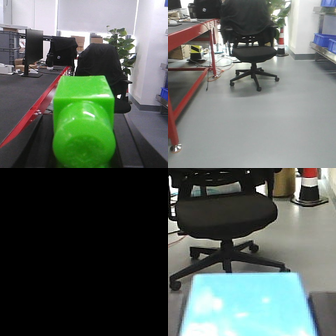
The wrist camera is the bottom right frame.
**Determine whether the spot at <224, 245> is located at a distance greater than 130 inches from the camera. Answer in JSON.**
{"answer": false}

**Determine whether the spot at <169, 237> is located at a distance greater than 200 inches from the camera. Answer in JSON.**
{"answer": false}

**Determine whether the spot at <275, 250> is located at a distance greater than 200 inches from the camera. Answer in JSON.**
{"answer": false}

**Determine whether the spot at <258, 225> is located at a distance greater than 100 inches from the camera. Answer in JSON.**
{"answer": false}

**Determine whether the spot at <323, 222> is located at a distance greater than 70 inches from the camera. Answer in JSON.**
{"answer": true}

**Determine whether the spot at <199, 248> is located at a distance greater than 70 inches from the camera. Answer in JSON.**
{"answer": true}

